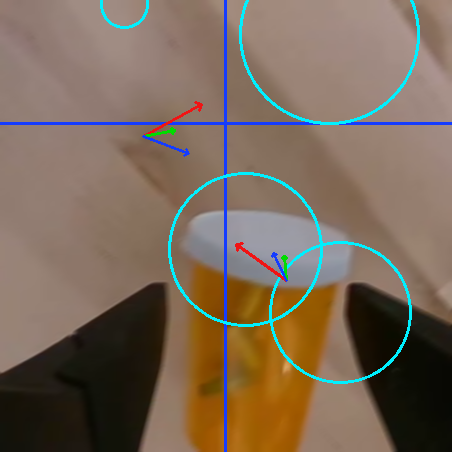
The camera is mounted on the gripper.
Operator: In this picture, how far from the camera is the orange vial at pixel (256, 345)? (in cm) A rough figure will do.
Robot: 11 centimeters
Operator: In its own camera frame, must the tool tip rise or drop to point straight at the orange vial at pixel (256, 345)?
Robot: down
